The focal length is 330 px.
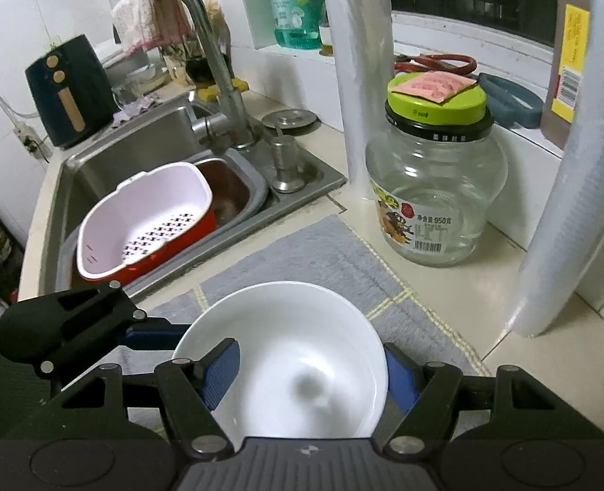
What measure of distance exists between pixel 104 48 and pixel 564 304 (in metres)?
1.393

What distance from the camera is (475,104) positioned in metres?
0.183

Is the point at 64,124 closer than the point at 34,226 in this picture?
No

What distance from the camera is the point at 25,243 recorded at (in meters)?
1.439

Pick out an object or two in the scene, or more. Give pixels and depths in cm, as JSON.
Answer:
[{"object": "pink colander", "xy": [141, 217], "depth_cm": 49.0}, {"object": "sink", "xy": [109, 159], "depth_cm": 72.7}]

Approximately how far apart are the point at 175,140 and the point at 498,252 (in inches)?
30.39

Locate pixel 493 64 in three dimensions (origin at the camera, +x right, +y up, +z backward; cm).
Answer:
(21.8, 21.4, -29.9)

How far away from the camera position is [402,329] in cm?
24.1

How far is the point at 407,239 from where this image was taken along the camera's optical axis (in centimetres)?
26.0

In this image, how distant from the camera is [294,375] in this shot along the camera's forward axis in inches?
6.51

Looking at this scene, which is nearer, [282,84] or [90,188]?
[282,84]

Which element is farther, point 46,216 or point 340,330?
point 46,216

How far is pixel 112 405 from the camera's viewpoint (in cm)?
6.0

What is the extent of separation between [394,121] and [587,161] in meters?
0.131

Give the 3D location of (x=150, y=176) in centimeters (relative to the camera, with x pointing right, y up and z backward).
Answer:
(-23.3, 10.9, -47.3)

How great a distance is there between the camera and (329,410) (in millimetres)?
151

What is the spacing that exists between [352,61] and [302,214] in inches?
6.53

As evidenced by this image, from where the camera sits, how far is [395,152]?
228 mm
